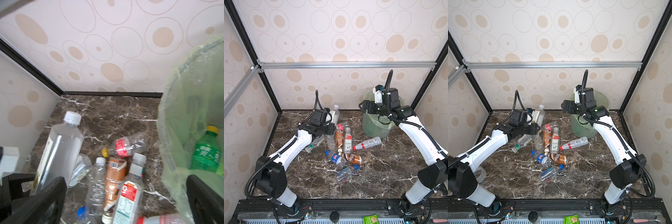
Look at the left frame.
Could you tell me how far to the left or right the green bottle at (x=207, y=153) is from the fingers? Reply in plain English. I need to move sideways to line up with the green bottle at (x=207, y=153), and the move is 20.1 cm right.
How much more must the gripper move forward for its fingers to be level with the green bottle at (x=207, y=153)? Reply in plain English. The axial distance from the jaws to the green bottle at (x=207, y=153) is 16.6 cm.
